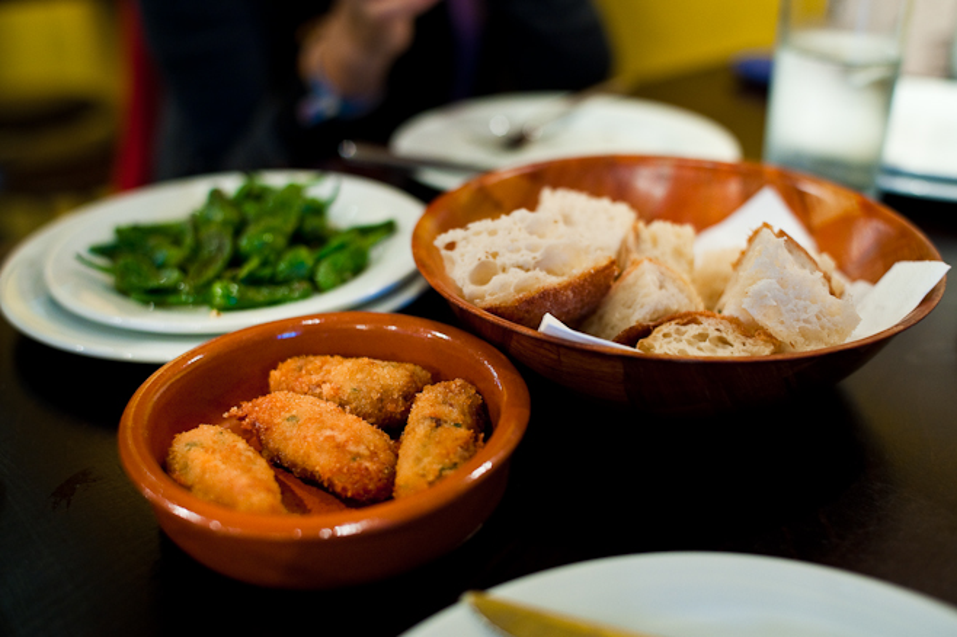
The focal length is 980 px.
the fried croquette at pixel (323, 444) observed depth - 35.6 cm
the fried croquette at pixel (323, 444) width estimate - 2.9 cm
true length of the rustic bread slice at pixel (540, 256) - 8.2 cm
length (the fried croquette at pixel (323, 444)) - 6.2 cm
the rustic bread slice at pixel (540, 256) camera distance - 41.3 cm
